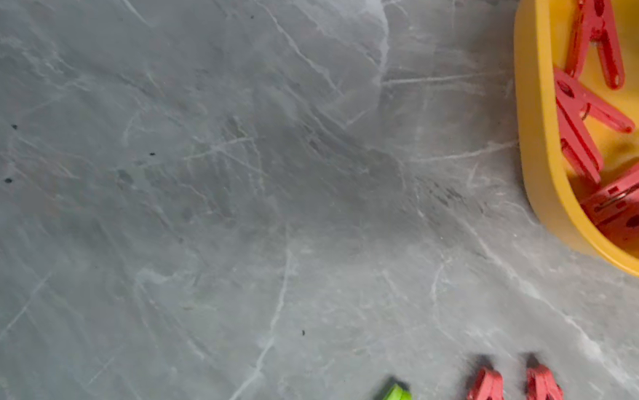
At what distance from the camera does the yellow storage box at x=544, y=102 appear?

6.6 in.

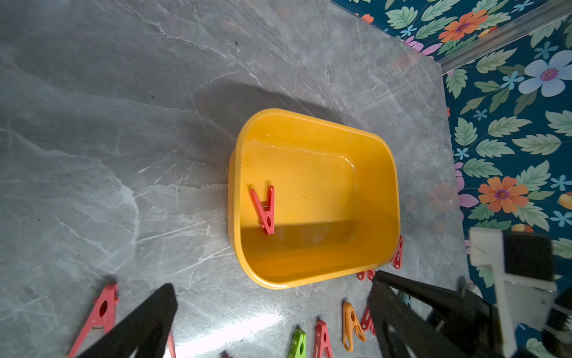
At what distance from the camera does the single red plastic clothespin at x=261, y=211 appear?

9.4 in.

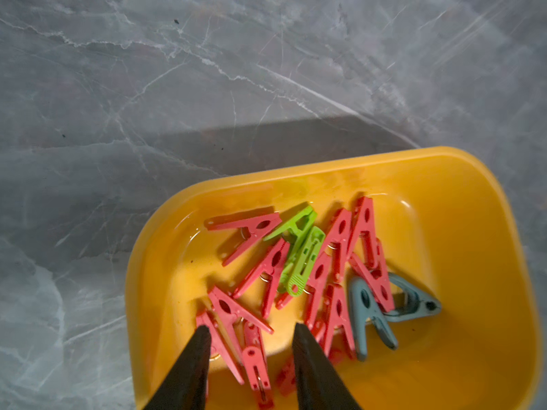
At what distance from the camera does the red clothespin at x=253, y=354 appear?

6.5 in.

